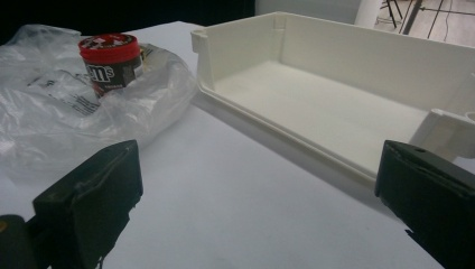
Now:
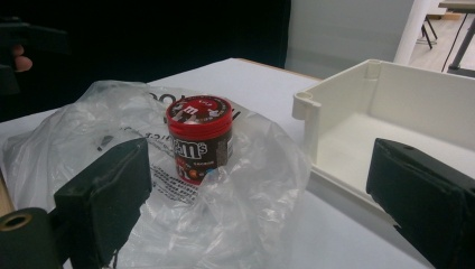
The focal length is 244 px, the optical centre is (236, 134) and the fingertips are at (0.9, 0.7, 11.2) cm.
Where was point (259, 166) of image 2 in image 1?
[151, 82]
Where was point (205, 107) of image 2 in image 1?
[112, 39]
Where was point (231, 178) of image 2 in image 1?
[126, 91]
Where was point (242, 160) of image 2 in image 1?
[139, 79]
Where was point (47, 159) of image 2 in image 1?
out of view
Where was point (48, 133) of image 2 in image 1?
out of view
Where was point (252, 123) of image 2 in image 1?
[159, 57]
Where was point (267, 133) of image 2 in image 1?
[166, 61]
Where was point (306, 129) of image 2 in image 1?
[199, 58]
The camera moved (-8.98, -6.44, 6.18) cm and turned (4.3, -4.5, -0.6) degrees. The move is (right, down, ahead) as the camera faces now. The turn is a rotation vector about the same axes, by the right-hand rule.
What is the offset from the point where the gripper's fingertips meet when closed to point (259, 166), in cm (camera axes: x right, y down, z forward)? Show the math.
Match in image 1: (151, 82)
Lens distortion: small
Corrected for the turn = (151, 82) rotated by (-4.3, 4.5, 0.6) degrees = (173, 101)
Parallax in x = 173 - 259 = -86 px
Pixels from centre = 173 - 236 = -63 px
Depth = (focal length · move right - pixels from centre · move ahead) / parallax = (244 · (-8.98) - (-63) · 6.18) / (-86) = (-2191.12 - (-389.34)) / (-86) = -1801.78 / (-86) = 21.0 cm
Right of the camera = (x - centre x) · depth / focal length = (259 - 236) · 21.0 / 244 = 2.0 cm
Down from the camera = (y - centre y) · depth / focal length = (166 - 134) · 21.0 / 244 = 2.8 cm
Offset = (right, down, depth) - fingertips = (2.0, 2.8, 21.0) - (0.9, 0.7, 11.2) = (1.1, 2.1, 9.8) cm
Between the fingers? no
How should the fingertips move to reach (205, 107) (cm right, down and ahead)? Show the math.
Match in image 1: (112, 39)
Lens distortion: small
Corrected for the turn = (112, 39) rotated by (-4.3, 4.5, 0.6) degrees = (139, 61)
Parallax in x = 139 - 205 = -66 px
Pixels from centre = 139 - 236 = -97 px
Depth = (focal length · move right - pixels from centre · move ahead) / parallax = (244 · (-8.98) - (-97) · 6.18) / (-66) = (-2191.12 - (-599.46)) / (-66) = -1591.66 / (-66) = 24.1 cm
Right of the camera = (x - centre x) · depth / focal length = (205 - 236) · 24.1 / 244 = -3.1 cm
Down from the camera = (y - centre y) · depth / focal length = (107 - 134) · 24.1 / 244 = -2.7 cm
Offset = (right, down, depth) - fingertips = (-3.1, -2.7, 24.1) - (0.9, 0.7, 11.2) = (-4.0, -3.4, 12.9) cm
Between the fingers? no
